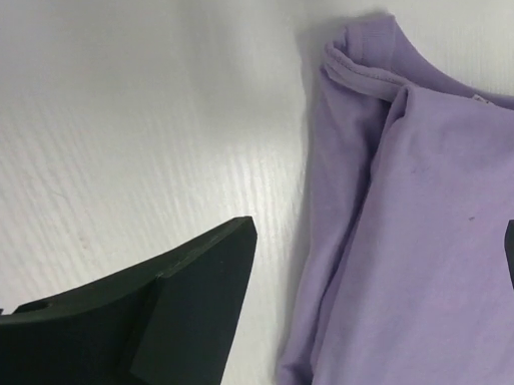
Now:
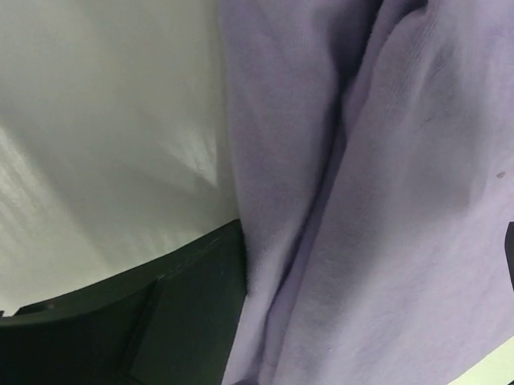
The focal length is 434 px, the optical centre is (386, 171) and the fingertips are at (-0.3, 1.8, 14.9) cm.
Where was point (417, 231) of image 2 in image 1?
[414, 247]
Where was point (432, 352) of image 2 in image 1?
[436, 368]
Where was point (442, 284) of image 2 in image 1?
[438, 300]
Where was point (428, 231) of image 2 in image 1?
[422, 249]
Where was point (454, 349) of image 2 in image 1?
[457, 370]
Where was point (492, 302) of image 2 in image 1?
[487, 335]
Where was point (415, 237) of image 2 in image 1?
[412, 252]
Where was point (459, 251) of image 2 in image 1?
[450, 274]
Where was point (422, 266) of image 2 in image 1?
[420, 277]
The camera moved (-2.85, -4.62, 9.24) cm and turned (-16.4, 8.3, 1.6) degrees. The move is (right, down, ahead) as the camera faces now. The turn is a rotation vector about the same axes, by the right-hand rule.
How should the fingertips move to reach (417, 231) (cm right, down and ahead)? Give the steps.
Same point in image 1: (414, 247)
Lens distortion: small
Corrected for the turn = (414, 247) rotated by (16.4, -8.3, -1.6) degrees = (351, 122)
Parallax in y = 122 - 231 = -109 px
Pixels from centre = 122 - 171 = -49 px
Depth = (focal length * move down - pixels from centre * move ahead) / parallax = (434 * (-4.62) - (-49) * 9.24) / (-109) = (-2005.08 - (-452.76)) / (-109) = -1552.32 / (-109) = 14.2 cm
Right of the camera = (x - centre x) * depth / focal length = (417 - 386) * 14.2 / 434 = 1.0 cm
Down from the camera = (y - centre y) * depth / focal length = (231 - 171) * 14.2 / 434 = 2.0 cm
Offset = (right, down, depth) - fingertips = (1.0, 2.0, 14.2) - (-0.3, 1.8, 14.9) = (1.3, 0.2, -0.7) cm
Between the fingers? yes
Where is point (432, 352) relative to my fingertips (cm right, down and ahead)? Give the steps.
Same point in image 1: (436, 368)
Lens distortion: small
Corrected for the turn = (436, 368) rotated by (16.4, -8.3, -1.6) degrees = (374, 231)
Parallax in y = 231 - 352 = -121 px
Pixels from centre = 231 - 171 = 60 px
Depth = (focal length * move down - pixels from centre * move ahead) / parallax = (434 * (-4.62) - 60 * 9.24) / (-121) = (-2005.08 - 554.4) / (-121) = -2559.48 / (-121) = 21.2 cm
Right of the camera = (x - centre x) * depth / focal length = (432 - 386) * 21.2 / 434 = 2.2 cm
Down from the camera = (y - centre y) * depth / focal length = (352 - 171) * 21.2 / 434 = 8.8 cm
Offset = (right, down, depth) - fingertips = (2.2, 8.8, 21.2) - (-0.3, 1.8, 14.9) = (2.5, 7.0, 6.3) cm
Between the fingers? no
